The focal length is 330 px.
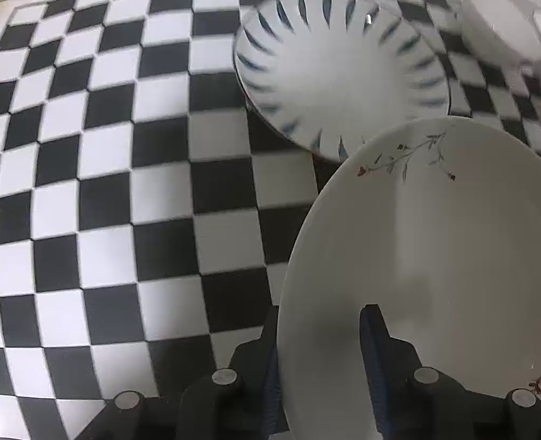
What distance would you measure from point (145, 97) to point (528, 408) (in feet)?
0.928

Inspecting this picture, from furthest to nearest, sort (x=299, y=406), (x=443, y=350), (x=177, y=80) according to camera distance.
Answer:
(x=177, y=80) > (x=443, y=350) > (x=299, y=406)

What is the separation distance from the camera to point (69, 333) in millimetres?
192

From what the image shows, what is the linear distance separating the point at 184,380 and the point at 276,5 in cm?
29.8

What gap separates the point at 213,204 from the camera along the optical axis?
0.223m

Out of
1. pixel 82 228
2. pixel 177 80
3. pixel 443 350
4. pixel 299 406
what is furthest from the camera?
pixel 177 80

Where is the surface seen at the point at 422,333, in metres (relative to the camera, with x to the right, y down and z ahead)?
(0.074, 0.056, 0.142)

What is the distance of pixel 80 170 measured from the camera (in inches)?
8.49

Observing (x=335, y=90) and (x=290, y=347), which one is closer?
(x=290, y=347)

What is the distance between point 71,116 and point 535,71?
1.799ft

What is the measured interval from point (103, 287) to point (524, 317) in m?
0.273

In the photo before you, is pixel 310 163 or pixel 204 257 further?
pixel 310 163

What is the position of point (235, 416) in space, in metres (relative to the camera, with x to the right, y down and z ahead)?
(-0.010, 0.048, 0.070)

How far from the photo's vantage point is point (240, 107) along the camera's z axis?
0.789 ft

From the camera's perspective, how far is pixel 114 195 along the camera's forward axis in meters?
0.216

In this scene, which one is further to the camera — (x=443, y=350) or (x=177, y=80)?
(x=177, y=80)

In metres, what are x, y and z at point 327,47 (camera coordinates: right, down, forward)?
(0.047, -0.156, 0.263)

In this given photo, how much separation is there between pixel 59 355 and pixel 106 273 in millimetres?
75

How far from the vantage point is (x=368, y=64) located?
0.869 feet

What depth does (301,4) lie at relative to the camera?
24.6cm

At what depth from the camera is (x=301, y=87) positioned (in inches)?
9.85

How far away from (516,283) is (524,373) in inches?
2.27

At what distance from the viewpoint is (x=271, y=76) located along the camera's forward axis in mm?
248
